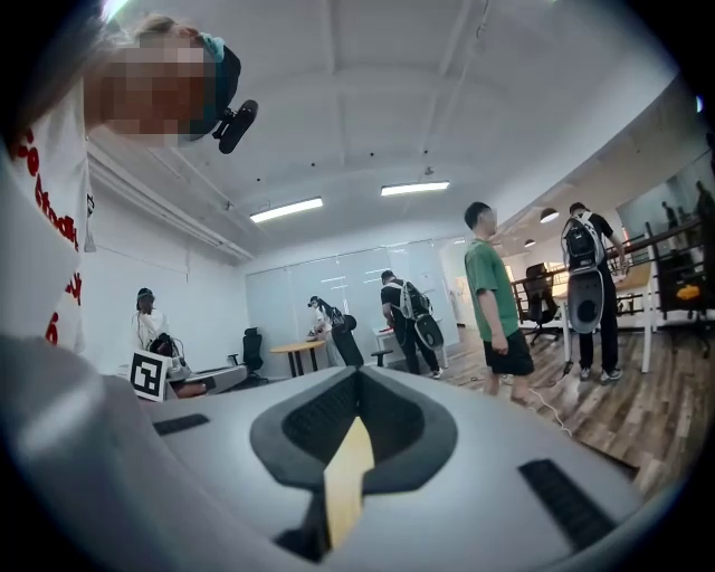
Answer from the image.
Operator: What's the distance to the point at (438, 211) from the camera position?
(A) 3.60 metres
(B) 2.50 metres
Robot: A
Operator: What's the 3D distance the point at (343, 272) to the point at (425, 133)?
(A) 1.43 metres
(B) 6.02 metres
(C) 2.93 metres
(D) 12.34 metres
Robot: C
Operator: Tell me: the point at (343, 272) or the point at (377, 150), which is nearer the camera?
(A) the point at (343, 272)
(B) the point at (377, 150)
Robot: B
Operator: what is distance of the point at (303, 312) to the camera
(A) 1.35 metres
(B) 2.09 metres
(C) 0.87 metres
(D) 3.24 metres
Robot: D
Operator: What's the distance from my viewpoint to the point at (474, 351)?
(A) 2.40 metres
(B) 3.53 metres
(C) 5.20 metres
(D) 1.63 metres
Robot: A
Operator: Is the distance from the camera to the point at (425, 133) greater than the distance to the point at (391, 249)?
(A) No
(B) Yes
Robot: A
